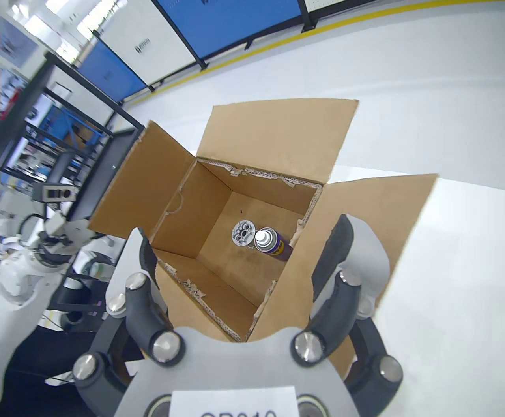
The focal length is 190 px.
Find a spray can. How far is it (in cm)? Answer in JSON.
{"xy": [269, 242], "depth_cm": 31.2}
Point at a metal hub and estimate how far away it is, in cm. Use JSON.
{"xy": [307, 343], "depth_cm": 5.6}
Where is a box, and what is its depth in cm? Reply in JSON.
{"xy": [263, 162], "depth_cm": 31.3}
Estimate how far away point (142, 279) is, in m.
0.077
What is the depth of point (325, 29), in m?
1.708
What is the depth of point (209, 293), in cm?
32.1
